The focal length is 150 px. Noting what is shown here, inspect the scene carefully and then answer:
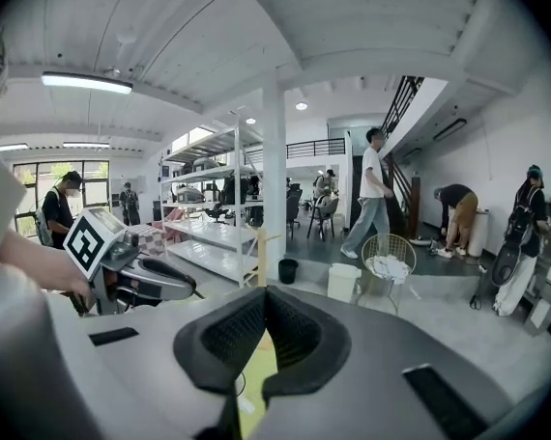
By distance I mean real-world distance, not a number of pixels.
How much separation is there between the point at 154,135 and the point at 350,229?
17.504 feet

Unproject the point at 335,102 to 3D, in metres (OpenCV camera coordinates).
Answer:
(2.717, -5.145, 5.111)

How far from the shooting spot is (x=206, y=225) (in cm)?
237.9

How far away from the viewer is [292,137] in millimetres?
6675

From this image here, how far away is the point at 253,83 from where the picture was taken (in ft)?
5.114

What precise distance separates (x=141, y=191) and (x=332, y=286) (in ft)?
18.869

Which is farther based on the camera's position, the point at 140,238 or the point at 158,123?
the point at 158,123

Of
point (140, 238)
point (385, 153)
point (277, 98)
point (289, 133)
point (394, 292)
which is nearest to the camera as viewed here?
point (140, 238)

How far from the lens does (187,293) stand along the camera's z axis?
0.188 metres

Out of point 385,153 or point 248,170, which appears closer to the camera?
point 248,170

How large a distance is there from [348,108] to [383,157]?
295.2 cm

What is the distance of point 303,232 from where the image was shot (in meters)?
3.128

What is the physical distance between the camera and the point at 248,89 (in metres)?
1.610

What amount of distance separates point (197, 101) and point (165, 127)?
1330 millimetres

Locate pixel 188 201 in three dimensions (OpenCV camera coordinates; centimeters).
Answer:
(-132.5, -28.1, 202.7)

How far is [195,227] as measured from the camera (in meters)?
2.198

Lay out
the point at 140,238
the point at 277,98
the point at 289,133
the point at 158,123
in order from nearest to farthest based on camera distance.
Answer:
the point at 140,238, the point at 277,98, the point at 158,123, the point at 289,133

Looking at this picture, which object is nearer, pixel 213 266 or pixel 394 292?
pixel 394 292

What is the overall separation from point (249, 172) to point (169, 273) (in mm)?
1789

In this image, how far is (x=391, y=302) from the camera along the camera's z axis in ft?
4.235

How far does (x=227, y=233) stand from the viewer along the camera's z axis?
1.991 metres

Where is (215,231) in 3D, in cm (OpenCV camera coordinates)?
(-88.0, 16.7, 203.7)

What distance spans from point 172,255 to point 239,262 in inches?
68.76
